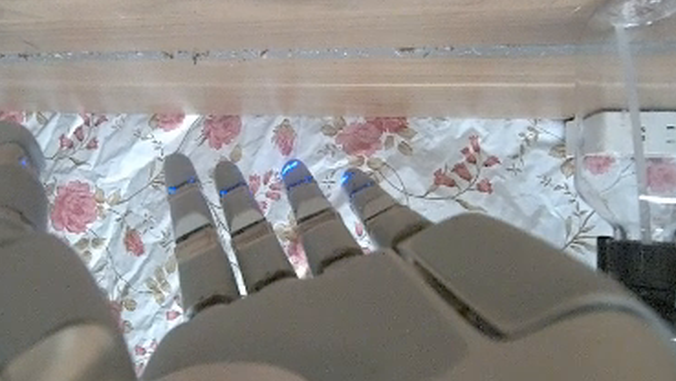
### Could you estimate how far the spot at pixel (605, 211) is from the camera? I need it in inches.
Approximately 10.2 inches.

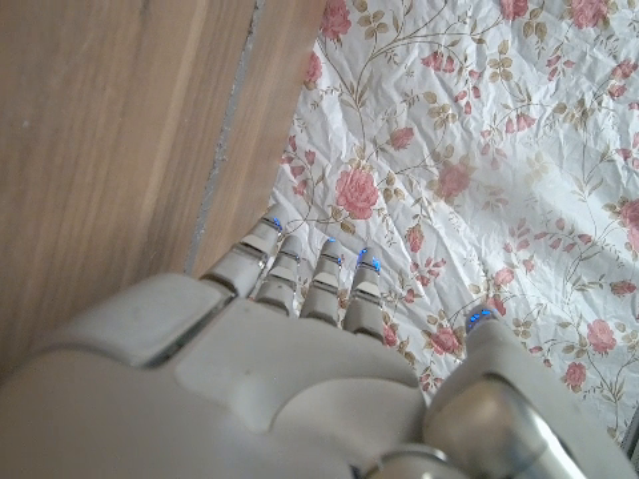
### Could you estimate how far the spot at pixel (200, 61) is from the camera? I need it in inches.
Approximately 7.8 inches.

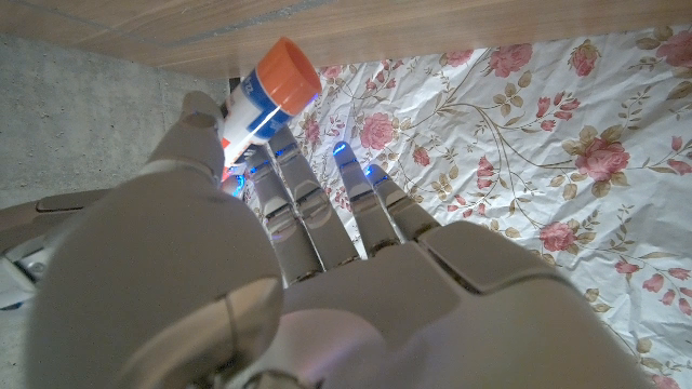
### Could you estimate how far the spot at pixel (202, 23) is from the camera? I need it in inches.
Approximately 15.1 inches.

